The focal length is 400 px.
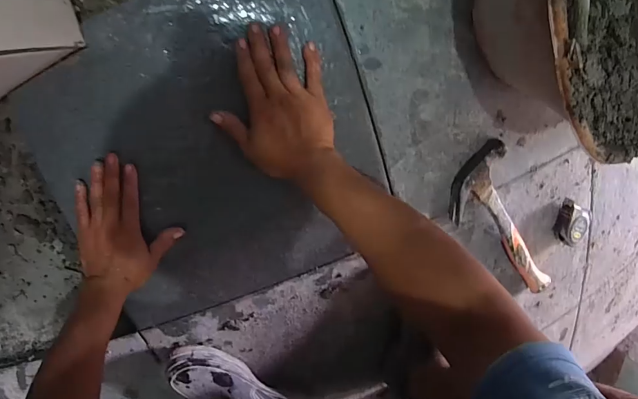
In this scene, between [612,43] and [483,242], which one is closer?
[612,43]

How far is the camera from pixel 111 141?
41.7 cm

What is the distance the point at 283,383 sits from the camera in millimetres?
604

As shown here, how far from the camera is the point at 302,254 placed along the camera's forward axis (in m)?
0.518

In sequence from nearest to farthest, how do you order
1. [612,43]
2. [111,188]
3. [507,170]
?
[612,43] < [111,188] < [507,170]

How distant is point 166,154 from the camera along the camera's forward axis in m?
0.428

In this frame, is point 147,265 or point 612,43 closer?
point 612,43

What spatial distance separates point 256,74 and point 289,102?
0.046 metres

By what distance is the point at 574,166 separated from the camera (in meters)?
0.587

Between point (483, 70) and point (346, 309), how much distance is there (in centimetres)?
38.6

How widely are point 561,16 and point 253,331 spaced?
53.8cm

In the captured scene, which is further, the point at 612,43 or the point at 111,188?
the point at 111,188

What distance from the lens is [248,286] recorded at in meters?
0.519

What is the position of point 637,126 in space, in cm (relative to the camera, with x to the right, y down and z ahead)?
(38.8, -8.2, 35.6)

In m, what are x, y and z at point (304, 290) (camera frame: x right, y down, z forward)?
(-0.018, 0.125, 0.540)

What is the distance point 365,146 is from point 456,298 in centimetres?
22.9

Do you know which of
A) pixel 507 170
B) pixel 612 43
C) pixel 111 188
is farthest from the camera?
pixel 507 170

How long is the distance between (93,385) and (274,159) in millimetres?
331

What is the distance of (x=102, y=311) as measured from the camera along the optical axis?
40.0 centimetres

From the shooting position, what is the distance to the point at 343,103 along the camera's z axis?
1.484 feet

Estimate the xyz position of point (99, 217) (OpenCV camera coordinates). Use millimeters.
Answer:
(-254, 22, 411)

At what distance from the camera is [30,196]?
0.434m

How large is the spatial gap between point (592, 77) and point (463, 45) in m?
0.209
